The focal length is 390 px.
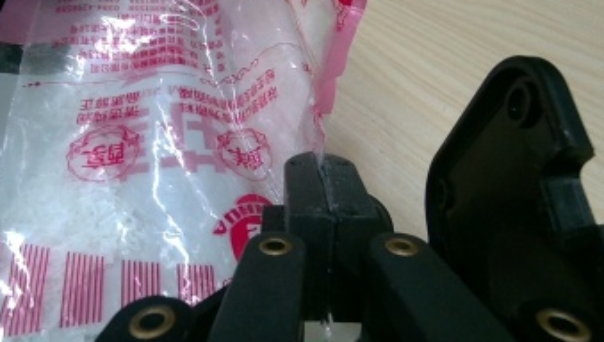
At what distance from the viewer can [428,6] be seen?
30.5 cm

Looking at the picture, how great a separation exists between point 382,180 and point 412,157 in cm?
2.5

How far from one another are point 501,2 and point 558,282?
0.984 ft

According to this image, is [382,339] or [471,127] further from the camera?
[471,127]

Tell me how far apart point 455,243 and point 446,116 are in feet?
0.564

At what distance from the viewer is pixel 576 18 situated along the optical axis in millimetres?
280

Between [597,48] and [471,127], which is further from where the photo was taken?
[597,48]

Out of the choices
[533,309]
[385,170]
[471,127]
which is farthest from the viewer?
[385,170]

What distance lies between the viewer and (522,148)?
3.25 inches

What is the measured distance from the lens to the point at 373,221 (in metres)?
0.083

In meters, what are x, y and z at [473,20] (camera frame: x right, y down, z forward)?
(0.128, -0.113, 0.293)

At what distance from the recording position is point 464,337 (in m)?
0.052

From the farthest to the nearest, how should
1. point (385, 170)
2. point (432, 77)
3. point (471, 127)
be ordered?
point (432, 77), point (385, 170), point (471, 127)

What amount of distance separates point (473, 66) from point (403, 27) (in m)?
0.061

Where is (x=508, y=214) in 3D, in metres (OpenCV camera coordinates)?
(0.038, 0.008, 0.073)

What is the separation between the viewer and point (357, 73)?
28.5 centimetres

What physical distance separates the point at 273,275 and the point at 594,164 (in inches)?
9.48

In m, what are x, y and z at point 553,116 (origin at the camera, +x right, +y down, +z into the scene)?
(0.045, -0.010, 0.071)

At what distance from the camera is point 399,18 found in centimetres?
30.3

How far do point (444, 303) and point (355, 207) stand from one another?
32 millimetres

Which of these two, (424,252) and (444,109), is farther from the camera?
(444,109)

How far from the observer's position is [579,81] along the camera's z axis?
0.844 feet

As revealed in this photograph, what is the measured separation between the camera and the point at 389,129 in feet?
0.852
